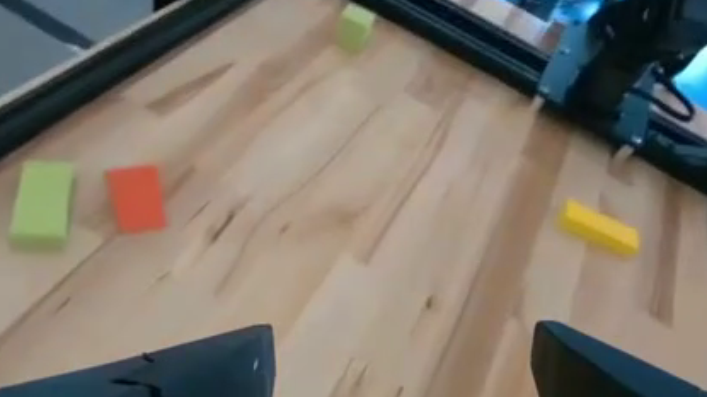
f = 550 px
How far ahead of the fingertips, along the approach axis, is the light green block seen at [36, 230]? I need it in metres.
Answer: Around 0.219 m
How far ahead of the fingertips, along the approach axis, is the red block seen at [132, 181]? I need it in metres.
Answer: Around 0.277 m
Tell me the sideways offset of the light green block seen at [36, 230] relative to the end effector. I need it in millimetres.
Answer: Left by 203 mm
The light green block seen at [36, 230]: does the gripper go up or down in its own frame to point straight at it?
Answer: Down
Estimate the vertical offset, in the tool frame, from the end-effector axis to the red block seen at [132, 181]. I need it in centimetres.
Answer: Down by 2.8 cm
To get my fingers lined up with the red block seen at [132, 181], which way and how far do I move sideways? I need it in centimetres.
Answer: Left by 16.5 cm
